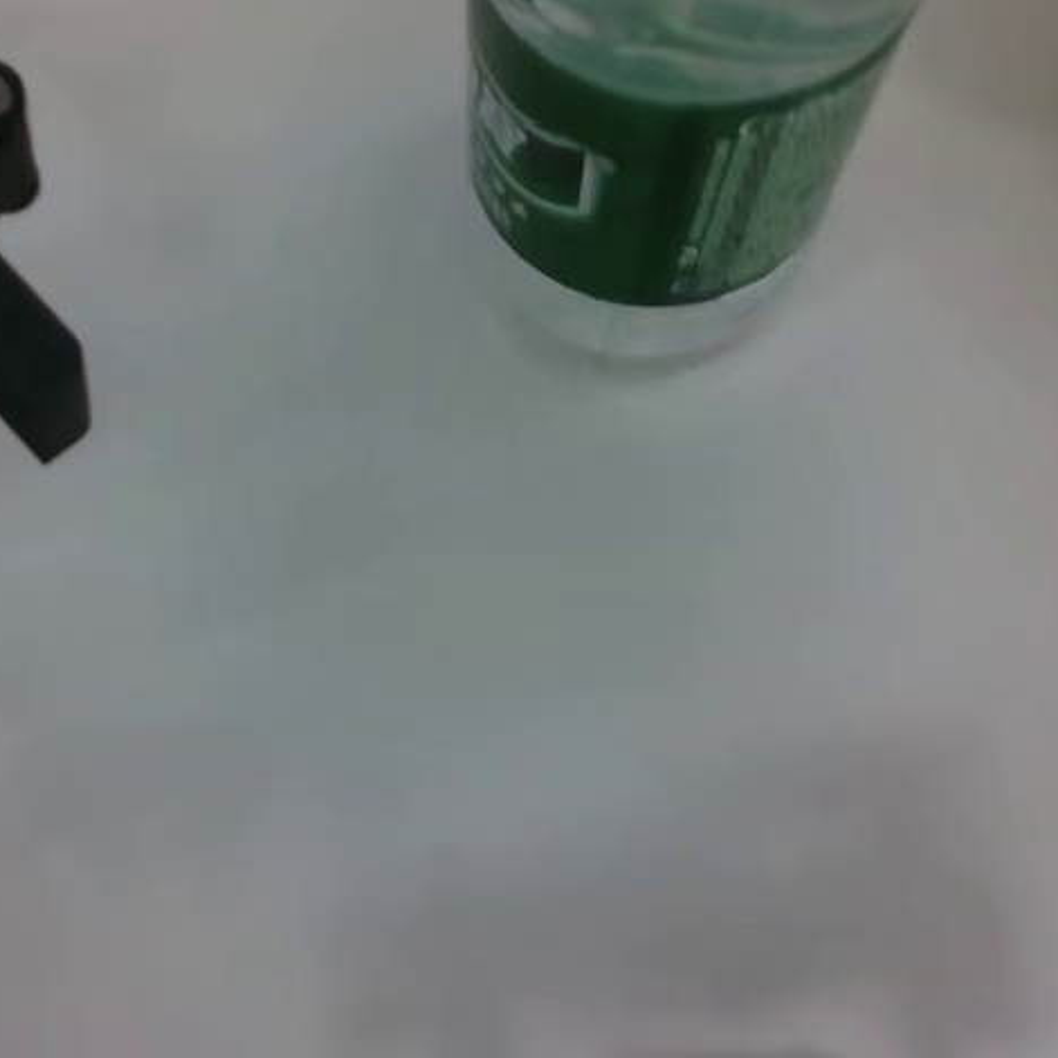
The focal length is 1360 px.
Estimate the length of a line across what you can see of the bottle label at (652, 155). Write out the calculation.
True size ≈ 5.2 cm
Opposite edges: (470, 131), (835, 180)
Size in the image = √((835 − 470)² + (180 − 131)²) = 368 px
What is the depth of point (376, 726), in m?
0.220
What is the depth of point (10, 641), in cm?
22.8
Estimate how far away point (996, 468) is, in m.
0.230
